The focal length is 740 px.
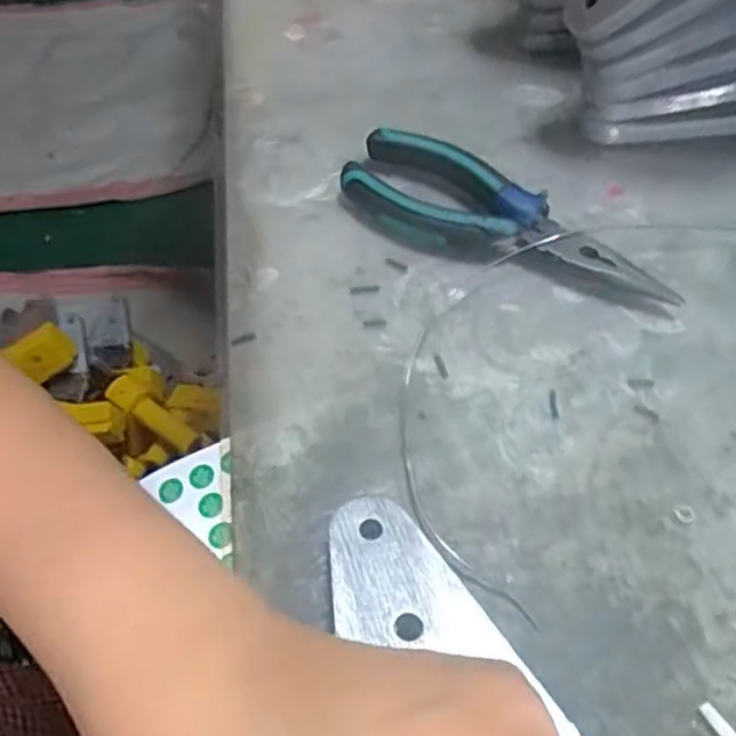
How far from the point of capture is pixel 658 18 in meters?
0.323

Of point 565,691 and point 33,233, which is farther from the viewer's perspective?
point 33,233

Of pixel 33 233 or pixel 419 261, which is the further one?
pixel 33 233

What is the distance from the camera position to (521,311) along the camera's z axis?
0.327 metres

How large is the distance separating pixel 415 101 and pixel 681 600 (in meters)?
0.282

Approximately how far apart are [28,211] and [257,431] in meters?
1.270

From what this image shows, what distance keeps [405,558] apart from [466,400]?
0.077 m

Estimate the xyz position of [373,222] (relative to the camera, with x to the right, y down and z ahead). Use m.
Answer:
(0.003, -0.068, 0.345)

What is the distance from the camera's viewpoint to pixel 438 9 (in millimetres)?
448

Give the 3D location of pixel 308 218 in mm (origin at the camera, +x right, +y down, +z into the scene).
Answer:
(-29, -72, 358)

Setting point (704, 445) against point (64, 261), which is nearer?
point (704, 445)

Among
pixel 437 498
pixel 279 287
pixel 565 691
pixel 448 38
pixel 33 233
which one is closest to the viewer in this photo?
pixel 565 691

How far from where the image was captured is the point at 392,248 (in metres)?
0.342

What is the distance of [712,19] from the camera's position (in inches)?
12.72

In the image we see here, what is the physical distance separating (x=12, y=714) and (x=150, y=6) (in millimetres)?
1629

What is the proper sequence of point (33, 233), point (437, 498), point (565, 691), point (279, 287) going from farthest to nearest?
point (33, 233)
point (279, 287)
point (437, 498)
point (565, 691)

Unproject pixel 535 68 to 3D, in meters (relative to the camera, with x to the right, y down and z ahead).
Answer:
(0.093, -0.166, 0.413)

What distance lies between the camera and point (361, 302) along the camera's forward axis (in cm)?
32.5

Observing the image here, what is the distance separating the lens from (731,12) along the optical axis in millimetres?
320

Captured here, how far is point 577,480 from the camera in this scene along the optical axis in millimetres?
283

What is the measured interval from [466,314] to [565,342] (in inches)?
1.73

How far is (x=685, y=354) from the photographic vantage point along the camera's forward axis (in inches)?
12.47

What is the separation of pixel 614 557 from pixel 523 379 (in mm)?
79
